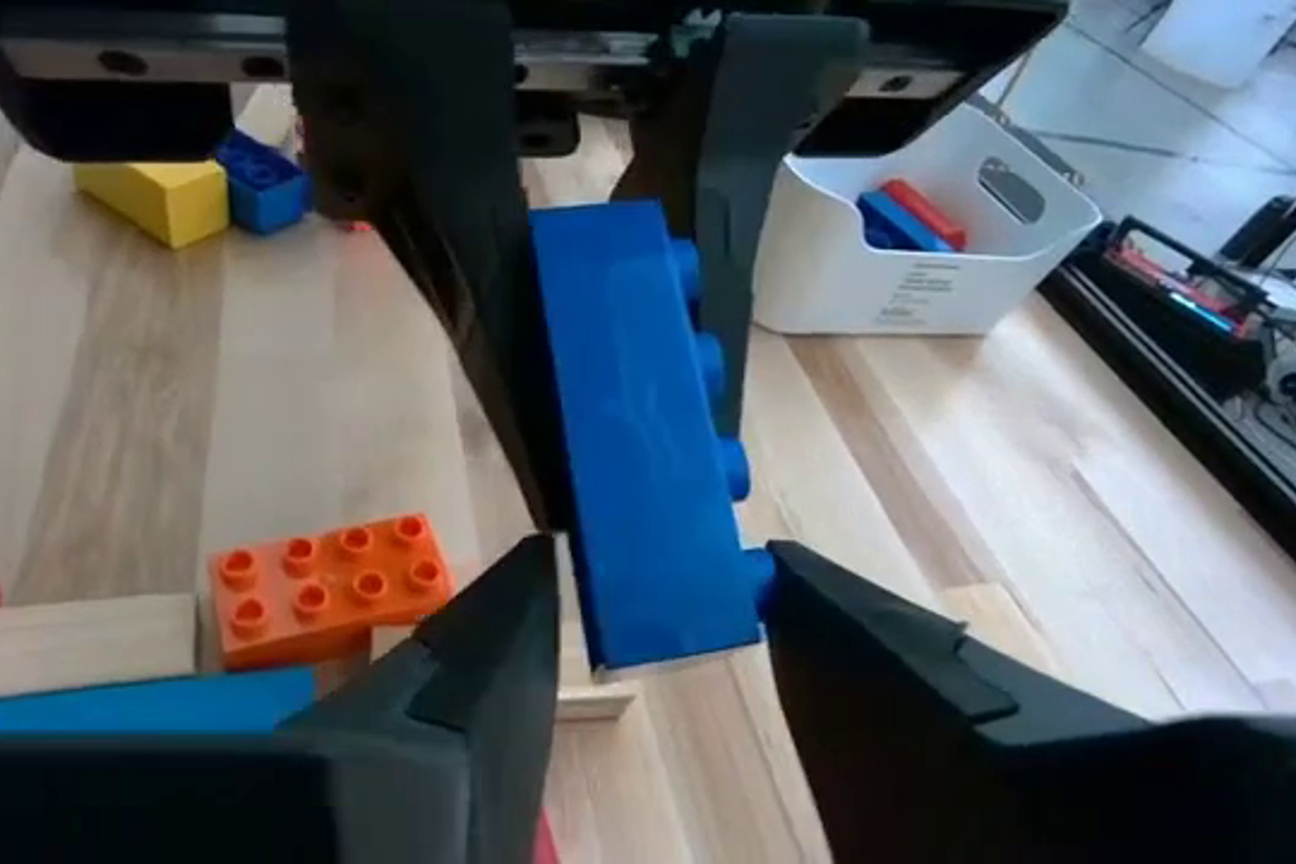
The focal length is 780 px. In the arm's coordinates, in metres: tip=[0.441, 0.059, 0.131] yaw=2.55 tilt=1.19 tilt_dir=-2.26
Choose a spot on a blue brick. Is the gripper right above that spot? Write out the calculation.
Blue brick: at (668, 574)
Spot straight below the gripper: (667, 569)
Offset right in the image ≈ -0.004 m
Offset up in the image ≈ -0.009 m
Image right, in the arm's axes = (cos(yaw), sin(yaw)) = (cos(2.55), sin(2.55)) = (-0.830, 0.558)
Image up, in the arm's axes = (-sin(yaw), cos(yaw)) = (-0.558, -0.830)
Move = offset right * image right + offset up * image up = -0.004 * (-0.830, 0.558) + (-0.009) * (-0.558, -0.830) = (0.008, 0.005) m
Goal = tip + move = (0.441, 0.059) + (0.008, 0.005) = (0.449, 0.064) m
Length of the move = sqrt(0.008^2 + 0.005^2) = 0.009 m
Lined up (within 0.02 m)? 0.009 < 0.02, so yes
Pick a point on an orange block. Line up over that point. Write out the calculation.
Orange block: at (306, 589)
Spot straight below the gripper: (667, 569)
Offset right in the image ≈ -0.067 m
Offset up in the image ≈ 0.061 m, ignoring height (the point only appears below the landing spot because of the viewpoint)
Image right, in the arm's axes = (cos(yaw), sin(yaw)) = (cos(2.55), sin(2.55)) = (-0.830, 0.558)
Image up, in the arm's axes = (-sin(yaw), cos(yaw)) = (-0.558, -0.830)
Move = offset right * image right + offset up * image up = -0.067 * (-0.830, 0.558) + 0.061 * (-0.558, -0.830) = (0.022, -0.088) m
Goal = tip + move = (0.441, 0.059) + (0.022, -0.088) = (0.463, -0.029) m
Length of the move = sqrt(0.022^2 + (-0.088)^2) = 0.091 m
Already lined up (within 0.02 m)? 0.091 >= 0.02, so no
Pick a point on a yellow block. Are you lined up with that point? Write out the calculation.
Yellow block: at (166, 195)
Spot straight below the gripper: (667, 569)
Offset right in the image ≈ -0.165 m
Offset up in the image ≈ 0.225 m
Image right, in the arm's axes = (cos(yaw), sin(yaw)) = (cos(2.55), sin(2.55)) = (-0.830, 0.558)
Image up, in the arm's axes = (-sin(yaw), cos(yaw)) = (-0.558, -0.830)
Move = offset right * image right + offset up * image up = -0.165 * (-0.830, 0.558) + 0.225 * (-0.558, -0.830) = (0.011, -0.279) m
Goal = tip + move = (0.441, 0.059) + (0.011, -0.279) = (0.452, -0.220) m
Length of the move = sqrt(0.011^2 + (-0.279)^2) = 0.279 m
Lined up (within 0.02 m)? 0.279 >= 0.02, so no
